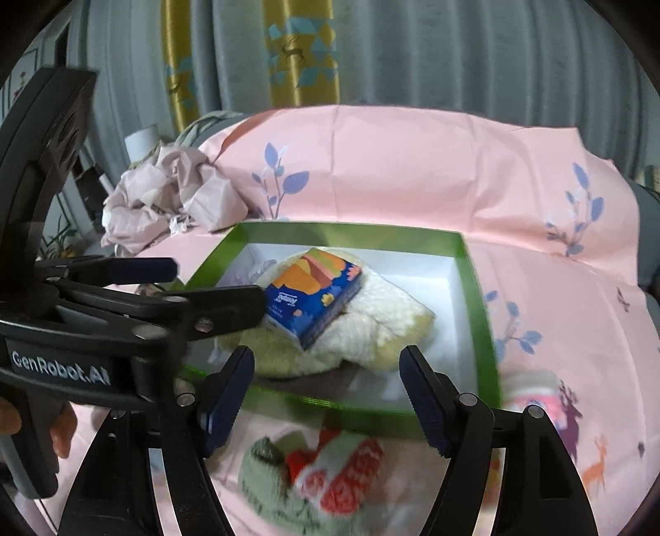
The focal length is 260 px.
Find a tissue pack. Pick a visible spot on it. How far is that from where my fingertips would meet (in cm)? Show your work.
Where the fingertips would meet: at (329, 352), depth ≈ 12.9 cm
Tissue pack: at (312, 291), depth ≈ 17.3 cm
Forward = object depth - fingertip depth = 17.3 - 12.9 = 4.4 cm
Right of the fingertips ≈ -1.1 cm
Down from the fingertips ≈ -3.1 cm
Total distance = √(forward² + right² + down²) = √(4.4² + (-1.1)² + (-3.1)²) = 5.5 cm
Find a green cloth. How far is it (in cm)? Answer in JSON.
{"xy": [264, 484], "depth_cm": 11.5}
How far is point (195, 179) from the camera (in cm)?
40.7
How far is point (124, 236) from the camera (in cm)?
36.8
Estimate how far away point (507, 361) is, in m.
0.20
